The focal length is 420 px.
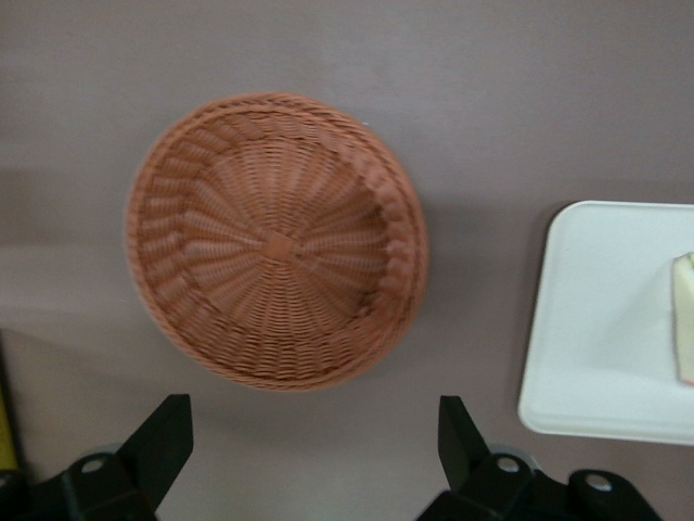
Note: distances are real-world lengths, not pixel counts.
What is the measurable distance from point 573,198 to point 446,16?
20.8 centimetres

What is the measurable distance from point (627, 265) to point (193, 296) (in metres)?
0.46

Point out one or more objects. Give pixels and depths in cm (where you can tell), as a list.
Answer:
- basket [277,238]: 43.7 cm
- sandwich [685,315]
- tray [618,327]: 44.2 cm

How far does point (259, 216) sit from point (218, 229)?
48 millimetres

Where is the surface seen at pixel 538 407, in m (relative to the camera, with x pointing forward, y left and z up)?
(0.479, -0.216, -0.162)

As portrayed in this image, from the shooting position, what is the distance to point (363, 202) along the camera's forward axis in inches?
16.46

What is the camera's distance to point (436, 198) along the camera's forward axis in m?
0.42

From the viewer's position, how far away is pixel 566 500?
9.7 centimetres

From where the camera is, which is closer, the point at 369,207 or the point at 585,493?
the point at 585,493

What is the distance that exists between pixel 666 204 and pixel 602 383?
0.20 meters

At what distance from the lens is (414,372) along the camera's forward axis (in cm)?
48.3

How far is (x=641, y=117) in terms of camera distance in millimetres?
384

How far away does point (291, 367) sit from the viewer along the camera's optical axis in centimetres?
45.3

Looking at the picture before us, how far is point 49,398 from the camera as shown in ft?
1.79

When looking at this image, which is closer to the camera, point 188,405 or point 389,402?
point 188,405

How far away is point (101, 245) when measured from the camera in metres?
0.47

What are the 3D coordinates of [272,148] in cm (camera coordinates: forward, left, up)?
(41.1, 7.6, 11.5)

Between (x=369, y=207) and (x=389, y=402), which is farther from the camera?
(x=389, y=402)
